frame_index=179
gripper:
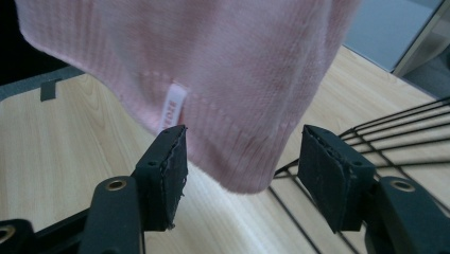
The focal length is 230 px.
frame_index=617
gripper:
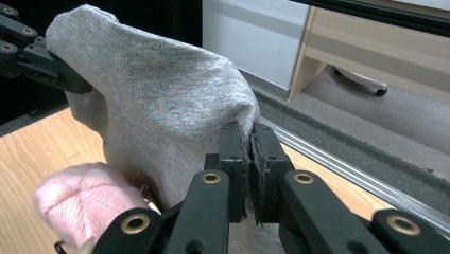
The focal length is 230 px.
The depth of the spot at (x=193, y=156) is 14 cm.
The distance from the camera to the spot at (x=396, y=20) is 70 cm.
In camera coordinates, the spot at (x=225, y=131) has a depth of 10 cm.
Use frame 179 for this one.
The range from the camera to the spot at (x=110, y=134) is 31 cm.
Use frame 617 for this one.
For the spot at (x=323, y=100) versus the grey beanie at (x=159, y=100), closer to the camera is the grey beanie at (x=159, y=100).
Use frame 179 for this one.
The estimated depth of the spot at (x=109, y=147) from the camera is 30 cm.
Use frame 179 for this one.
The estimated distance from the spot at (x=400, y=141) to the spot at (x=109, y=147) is 39 cm.
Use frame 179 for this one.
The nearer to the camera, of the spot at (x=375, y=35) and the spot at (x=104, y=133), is the spot at (x=104, y=133).
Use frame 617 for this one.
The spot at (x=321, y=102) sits 150 cm from the camera.
